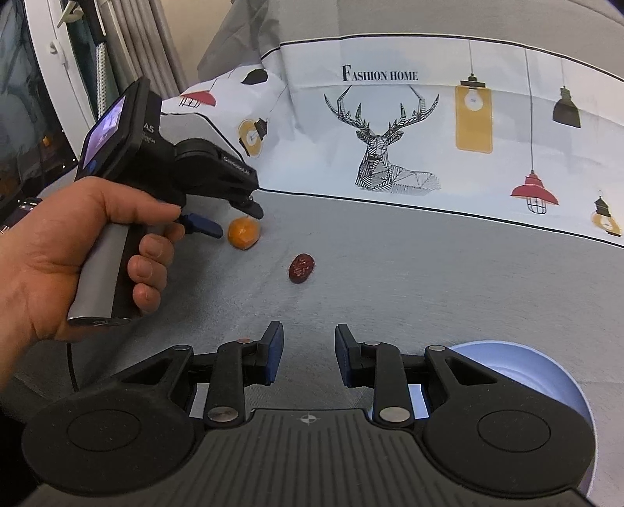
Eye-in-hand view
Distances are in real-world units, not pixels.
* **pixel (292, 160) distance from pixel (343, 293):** 28 centimetres.
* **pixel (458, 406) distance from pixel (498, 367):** 18 centimetres.
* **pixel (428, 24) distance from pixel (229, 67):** 46 centimetres.
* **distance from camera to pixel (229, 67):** 57 centimetres.
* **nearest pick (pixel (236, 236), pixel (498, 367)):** Pixel (498, 367).
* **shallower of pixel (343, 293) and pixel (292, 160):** Pixel (343, 293).
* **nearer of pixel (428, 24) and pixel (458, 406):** Pixel (458, 406).
